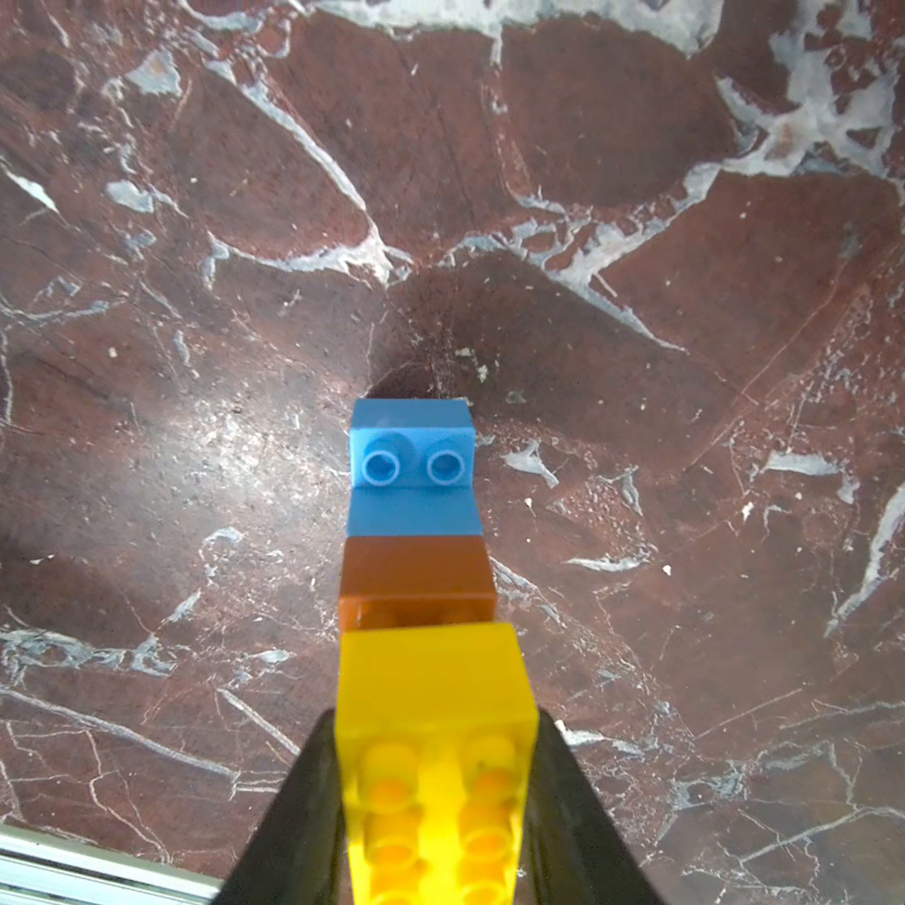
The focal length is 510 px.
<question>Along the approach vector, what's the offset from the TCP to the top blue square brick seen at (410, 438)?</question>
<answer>Still 52 millimetres.</answer>
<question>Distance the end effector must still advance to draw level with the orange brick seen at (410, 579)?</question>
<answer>19 millimetres from the fingertips.</answer>
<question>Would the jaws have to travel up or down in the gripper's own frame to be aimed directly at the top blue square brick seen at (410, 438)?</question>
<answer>Go up.</answer>
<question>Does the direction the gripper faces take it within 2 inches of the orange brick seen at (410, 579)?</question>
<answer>yes</answer>
